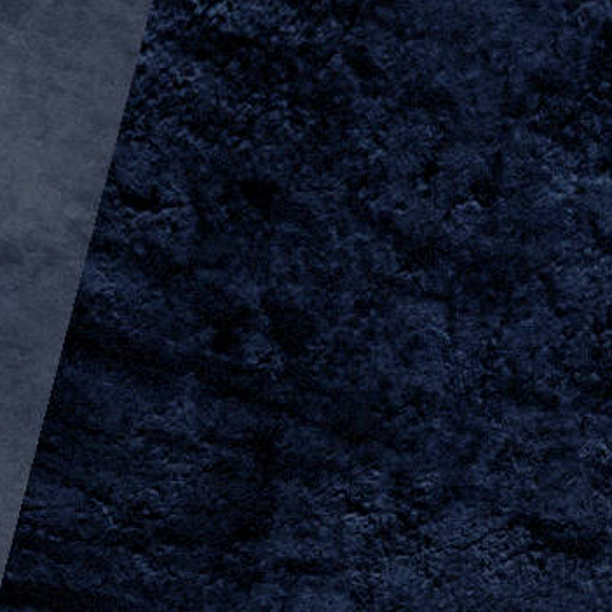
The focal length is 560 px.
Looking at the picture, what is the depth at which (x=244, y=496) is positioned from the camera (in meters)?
1.20

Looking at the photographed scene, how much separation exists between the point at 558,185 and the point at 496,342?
0.34 metres

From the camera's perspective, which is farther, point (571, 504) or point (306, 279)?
point (571, 504)

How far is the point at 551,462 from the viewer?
1280 mm

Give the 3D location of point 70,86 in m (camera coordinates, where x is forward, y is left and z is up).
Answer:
(3.44, 1.42, 1.29)

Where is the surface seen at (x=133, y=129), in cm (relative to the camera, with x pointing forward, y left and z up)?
(111, 34, 33)

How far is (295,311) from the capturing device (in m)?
1.18

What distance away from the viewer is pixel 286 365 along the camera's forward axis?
1.18 meters

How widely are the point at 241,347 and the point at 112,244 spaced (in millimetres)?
332

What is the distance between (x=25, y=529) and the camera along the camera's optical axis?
45.0 inches

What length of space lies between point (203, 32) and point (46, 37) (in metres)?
2.86

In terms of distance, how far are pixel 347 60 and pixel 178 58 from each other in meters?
0.32

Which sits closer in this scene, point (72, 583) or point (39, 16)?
point (72, 583)

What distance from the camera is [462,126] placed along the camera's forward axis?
1.19m

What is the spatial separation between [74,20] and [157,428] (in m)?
3.14

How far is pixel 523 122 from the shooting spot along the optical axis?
1.20 metres

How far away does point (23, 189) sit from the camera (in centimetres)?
345

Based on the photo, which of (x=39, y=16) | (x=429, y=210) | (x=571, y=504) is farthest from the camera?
(x=39, y=16)

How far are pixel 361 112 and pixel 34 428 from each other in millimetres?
3298

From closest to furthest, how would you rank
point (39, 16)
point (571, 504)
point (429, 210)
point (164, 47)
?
point (164, 47), point (429, 210), point (571, 504), point (39, 16)

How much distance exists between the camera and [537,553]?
51.1 inches

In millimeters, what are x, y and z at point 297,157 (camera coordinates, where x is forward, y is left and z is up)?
(1150, 22, 285)

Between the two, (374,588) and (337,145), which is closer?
(337,145)
